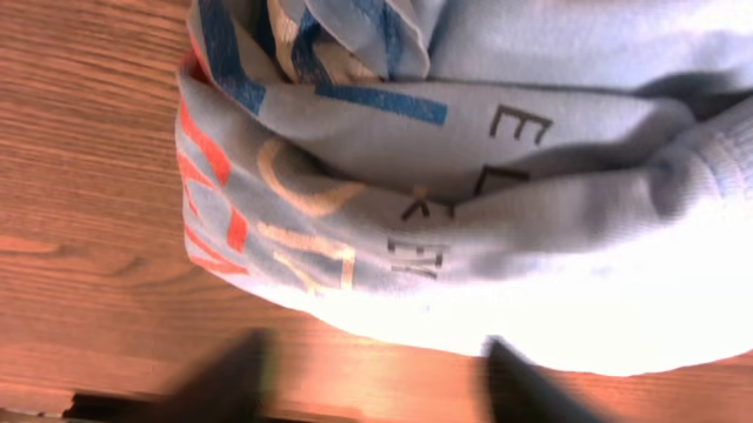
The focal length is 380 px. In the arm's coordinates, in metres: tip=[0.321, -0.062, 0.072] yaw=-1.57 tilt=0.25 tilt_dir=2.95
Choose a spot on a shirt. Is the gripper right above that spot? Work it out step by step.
Shirt: at (472, 176)
Going straight down, the gripper lands at: (379, 271)
Error right in the image ~ 0.024 m
Error up in the image ~ 0.031 m
Image right, in the arm's axes = (cos(yaw), sin(yaw)) = (cos(-1.57), sin(-1.57)) = (0.001, -1.000)
Image up, in the arm's axes = (-sin(yaw), cos(yaw)) = (1.000, 0.001)
Move = error right * image right + error up * image up = 0.024 * (0.001, -1.000) + 0.031 * (1.000, 0.001) = (0.031, -0.024) m
Target = tip + move = (0.321, -0.062) + (0.031, -0.024) = (0.352, -0.086) m
Distance to move = sqrt(0.031**2 + (-0.024)**2) = 0.039 m
Lined up (within 0.02 m)? 0.039 >= 0.02, so no
